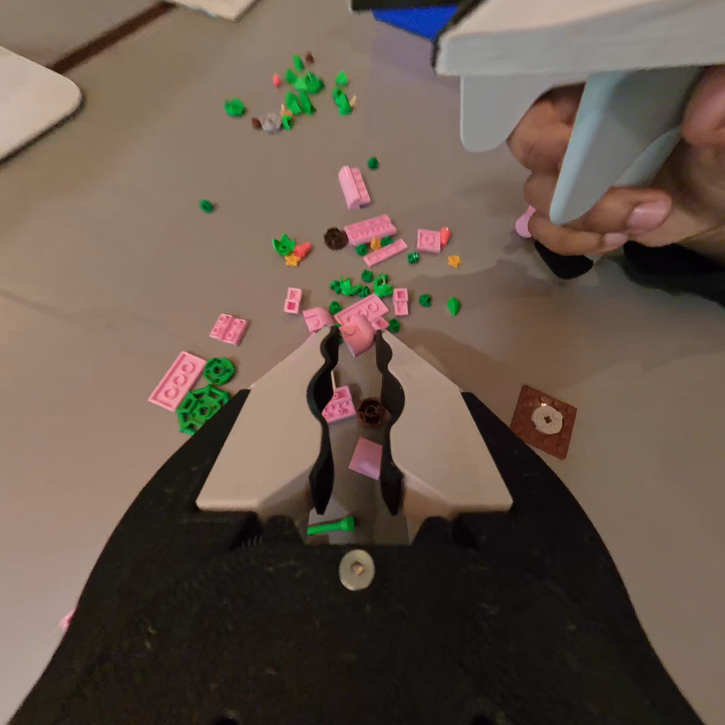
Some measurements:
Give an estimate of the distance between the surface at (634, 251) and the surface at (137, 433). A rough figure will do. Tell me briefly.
Close to 33 centimetres.
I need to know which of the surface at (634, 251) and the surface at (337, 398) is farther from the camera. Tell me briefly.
The surface at (634, 251) is deeper.
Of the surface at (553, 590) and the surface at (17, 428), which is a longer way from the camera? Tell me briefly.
That would be the surface at (17, 428).
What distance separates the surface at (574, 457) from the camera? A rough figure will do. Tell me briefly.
It's roughly 17 centimetres from the lens.
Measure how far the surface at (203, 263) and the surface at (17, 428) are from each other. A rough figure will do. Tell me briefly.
It's about 13 centimetres.
